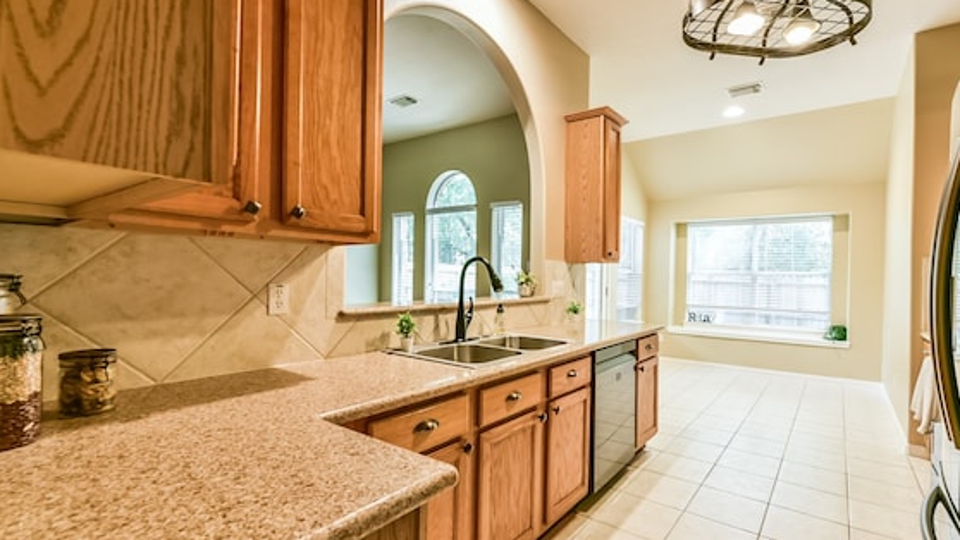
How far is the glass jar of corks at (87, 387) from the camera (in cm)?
103.9
